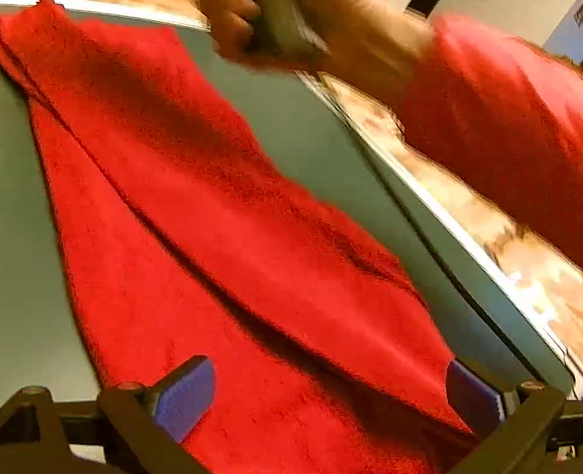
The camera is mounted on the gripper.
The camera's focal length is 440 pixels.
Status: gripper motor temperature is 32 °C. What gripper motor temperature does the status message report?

The reported gripper motor temperature is 32 °C.

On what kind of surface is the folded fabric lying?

On a dark grey-green tabletop

I'd like to know the distance between the red cloth @ (209, 212) and pixel (230, 380).

It's about 10.7 cm.

Distance of the red cloth @ (209, 212) from the lens?

Maybe 25.1 cm.

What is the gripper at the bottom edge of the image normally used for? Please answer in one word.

Grasping

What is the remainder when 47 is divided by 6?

The remainder is 5

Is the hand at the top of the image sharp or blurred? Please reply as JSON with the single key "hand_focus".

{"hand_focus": "blurred"}

